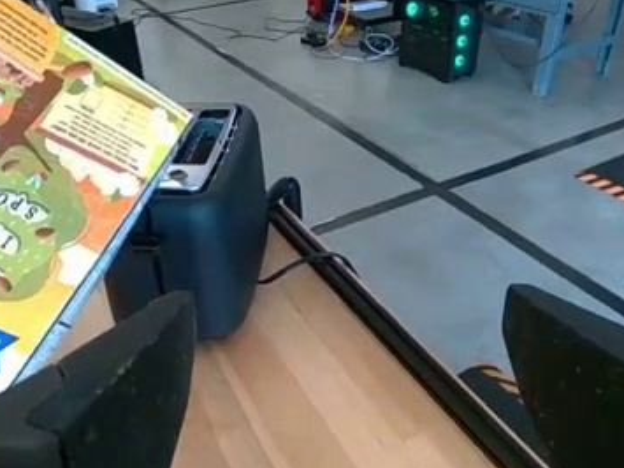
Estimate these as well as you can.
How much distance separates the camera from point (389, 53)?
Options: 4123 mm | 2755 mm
4123 mm
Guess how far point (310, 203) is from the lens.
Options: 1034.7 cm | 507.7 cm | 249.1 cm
249.1 cm
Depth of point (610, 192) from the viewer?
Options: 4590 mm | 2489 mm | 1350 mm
2489 mm
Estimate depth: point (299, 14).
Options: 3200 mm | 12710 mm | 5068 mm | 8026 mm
5068 mm
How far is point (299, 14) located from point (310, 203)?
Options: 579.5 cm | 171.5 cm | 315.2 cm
315.2 cm
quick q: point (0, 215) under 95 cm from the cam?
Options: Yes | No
Yes
